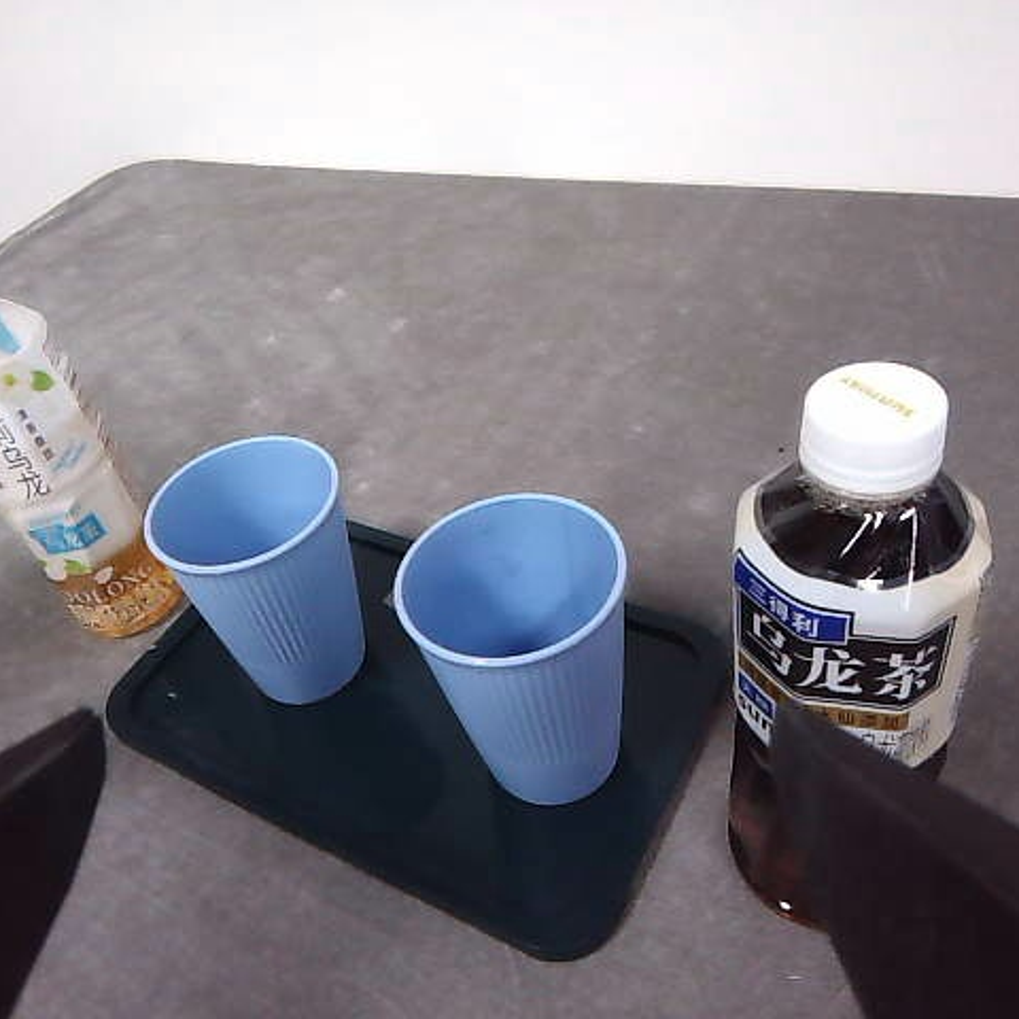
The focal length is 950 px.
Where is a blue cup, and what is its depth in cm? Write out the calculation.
Pixel: (247, 519)
Opposite edges: (204, 455), (362, 661)
Size in pixels = sqrt((362 - 204)^2 + (661 - 455)^2) = 260 px
Real size: about 12.0 cm
Depth = focal length * real size / size in pixels = 950 * 12.0 / 260 = 43.8 cm
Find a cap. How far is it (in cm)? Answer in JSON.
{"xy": [875, 415], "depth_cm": 21.9}
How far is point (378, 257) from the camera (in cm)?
76.4
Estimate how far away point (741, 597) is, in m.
0.249
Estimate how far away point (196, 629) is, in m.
0.501
